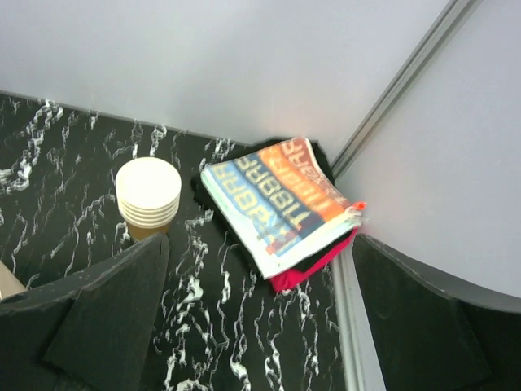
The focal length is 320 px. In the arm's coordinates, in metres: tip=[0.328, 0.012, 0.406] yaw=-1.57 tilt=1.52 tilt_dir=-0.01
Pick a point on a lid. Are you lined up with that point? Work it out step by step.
Lid: pixel (147, 181)
Spot straight below the gripper: (184, 373)
Gap right in the picture ≈ -0.094 m
Gap up in the picture ≈ 0.215 m
Picture right, in the arm's axes = (cos(yaw), sin(yaw)) = (cos(-1.57), sin(-1.57)) = (0.001, -1.000)
Picture up, in the arm's axes = (-sin(yaw), cos(yaw)) = (1.000, 0.001)
Move = gap right · picture right + gap up · picture up = -0.094 · (0.001, -1.000) + 0.215 · (1.000, 0.001) = (0.215, 0.094) m
New position = tip + move = (0.328, 0.012) + (0.215, 0.094) = (0.543, 0.106) m
Length of the move = √(0.215² + 0.094²) = 0.235 m
Lined up (within 0.02 m)? 0.235 ≥ 0.02, so no
